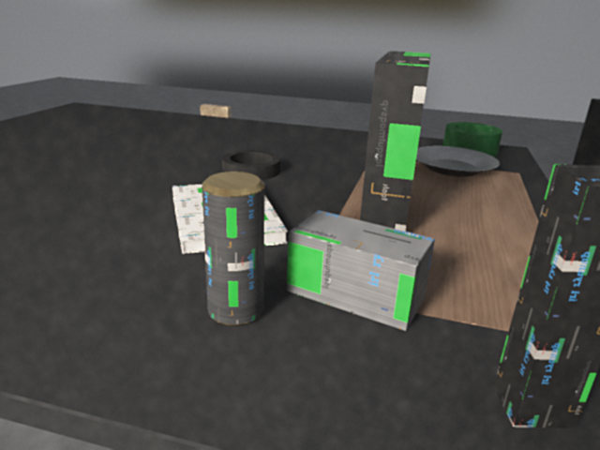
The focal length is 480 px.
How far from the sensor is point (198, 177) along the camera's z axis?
80.4cm

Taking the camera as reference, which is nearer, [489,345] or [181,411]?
[181,411]

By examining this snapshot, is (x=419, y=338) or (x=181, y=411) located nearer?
(x=181, y=411)

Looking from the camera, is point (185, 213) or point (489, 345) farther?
point (185, 213)

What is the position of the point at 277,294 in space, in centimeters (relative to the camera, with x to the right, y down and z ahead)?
(-2.4, 7.2, 48.9)

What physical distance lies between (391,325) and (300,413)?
0.137m

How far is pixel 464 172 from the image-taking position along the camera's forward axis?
0.833 meters

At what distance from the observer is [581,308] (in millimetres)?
301

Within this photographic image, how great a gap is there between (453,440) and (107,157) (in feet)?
2.528

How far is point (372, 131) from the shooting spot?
56.7cm

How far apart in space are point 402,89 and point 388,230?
17.3 cm

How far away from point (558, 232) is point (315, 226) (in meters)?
0.233

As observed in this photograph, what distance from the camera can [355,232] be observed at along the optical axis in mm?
469

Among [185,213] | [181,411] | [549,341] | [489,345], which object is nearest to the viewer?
[549,341]

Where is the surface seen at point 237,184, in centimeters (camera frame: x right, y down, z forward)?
(-5.2, -3.4, 39.5)

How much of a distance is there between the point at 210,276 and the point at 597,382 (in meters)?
0.335

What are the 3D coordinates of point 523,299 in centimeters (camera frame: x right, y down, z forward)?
(15.7, 5.2, 33.6)

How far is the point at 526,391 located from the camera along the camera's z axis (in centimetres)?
33.0

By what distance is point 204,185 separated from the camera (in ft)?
1.299

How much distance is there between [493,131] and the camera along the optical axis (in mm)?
989

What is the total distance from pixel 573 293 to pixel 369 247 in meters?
0.179

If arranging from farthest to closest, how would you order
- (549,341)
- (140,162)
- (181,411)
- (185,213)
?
(140,162) → (185,213) → (181,411) → (549,341)

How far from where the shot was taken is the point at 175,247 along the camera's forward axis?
22.57 inches
